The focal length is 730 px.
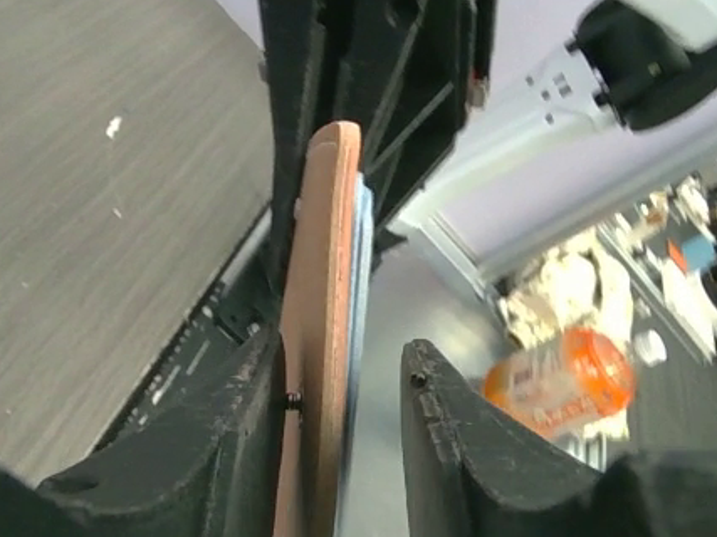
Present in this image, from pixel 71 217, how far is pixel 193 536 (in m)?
0.538

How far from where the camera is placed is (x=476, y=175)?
569 mm

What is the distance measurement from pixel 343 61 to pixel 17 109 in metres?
0.467

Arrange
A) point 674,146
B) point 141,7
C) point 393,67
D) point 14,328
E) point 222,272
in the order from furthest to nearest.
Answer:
point 674,146 > point 141,7 > point 222,272 > point 14,328 > point 393,67

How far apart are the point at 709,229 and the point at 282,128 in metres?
1.381

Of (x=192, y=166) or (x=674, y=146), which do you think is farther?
(x=674, y=146)

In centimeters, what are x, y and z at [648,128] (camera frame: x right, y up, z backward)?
(20.9, 10.1, -52.1)

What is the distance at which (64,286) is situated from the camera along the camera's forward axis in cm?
52.7

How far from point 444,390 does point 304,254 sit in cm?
4.8

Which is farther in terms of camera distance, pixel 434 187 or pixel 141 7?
pixel 141 7

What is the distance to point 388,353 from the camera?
0.770m

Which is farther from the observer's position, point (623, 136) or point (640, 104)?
point (623, 136)

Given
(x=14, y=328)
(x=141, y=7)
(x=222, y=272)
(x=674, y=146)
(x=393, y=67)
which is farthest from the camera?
(x=674, y=146)

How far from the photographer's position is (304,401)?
13.3 cm

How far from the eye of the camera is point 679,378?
13.195 feet

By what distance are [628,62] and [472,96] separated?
327mm

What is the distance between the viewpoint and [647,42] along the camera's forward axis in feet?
1.631

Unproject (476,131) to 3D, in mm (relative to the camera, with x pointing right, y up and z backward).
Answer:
(92, 107, -567)

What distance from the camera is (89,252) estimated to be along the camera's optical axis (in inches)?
21.90

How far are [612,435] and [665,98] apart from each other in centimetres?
63.5

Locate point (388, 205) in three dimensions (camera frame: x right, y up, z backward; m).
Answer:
(0.009, 0.020, -0.227)

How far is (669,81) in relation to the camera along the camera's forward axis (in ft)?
1.612

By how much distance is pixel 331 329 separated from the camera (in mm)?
129
